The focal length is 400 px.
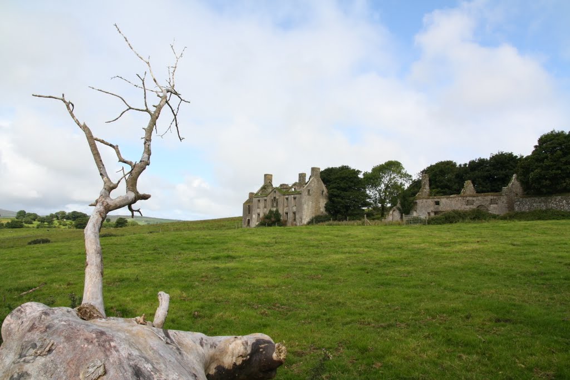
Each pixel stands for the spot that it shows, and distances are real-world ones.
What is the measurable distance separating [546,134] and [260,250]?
41.3 m

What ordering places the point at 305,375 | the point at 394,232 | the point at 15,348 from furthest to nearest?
the point at 394,232 → the point at 305,375 → the point at 15,348

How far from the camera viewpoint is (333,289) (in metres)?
15.6

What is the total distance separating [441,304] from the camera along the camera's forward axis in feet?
42.5

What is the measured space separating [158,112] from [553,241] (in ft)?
85.2

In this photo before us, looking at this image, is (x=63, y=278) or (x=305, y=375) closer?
(x=305, y=375)

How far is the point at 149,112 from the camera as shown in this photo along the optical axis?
8.10 metres

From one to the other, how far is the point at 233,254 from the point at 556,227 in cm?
2576

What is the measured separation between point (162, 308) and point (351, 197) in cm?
6111

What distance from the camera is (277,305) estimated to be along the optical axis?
13539 millimetres

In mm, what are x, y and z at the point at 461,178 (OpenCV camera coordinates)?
(32843, -2069, 74062)

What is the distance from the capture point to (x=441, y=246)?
25.5 m

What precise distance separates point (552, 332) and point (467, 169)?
69.0 m

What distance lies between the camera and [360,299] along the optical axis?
14070mm

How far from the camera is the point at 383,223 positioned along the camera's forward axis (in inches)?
1956

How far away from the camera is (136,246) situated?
29328 mm

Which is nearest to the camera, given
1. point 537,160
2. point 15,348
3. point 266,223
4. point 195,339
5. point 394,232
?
point 15,348

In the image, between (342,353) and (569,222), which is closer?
(342,353)

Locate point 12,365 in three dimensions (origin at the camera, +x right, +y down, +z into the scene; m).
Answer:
(-2.60, 1.68, 3.80)

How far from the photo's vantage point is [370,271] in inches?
749

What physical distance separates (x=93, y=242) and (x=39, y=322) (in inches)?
90.3

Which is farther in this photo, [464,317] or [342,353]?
[464,317]

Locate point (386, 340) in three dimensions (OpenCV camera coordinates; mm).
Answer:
(2533, 3768, 9992)
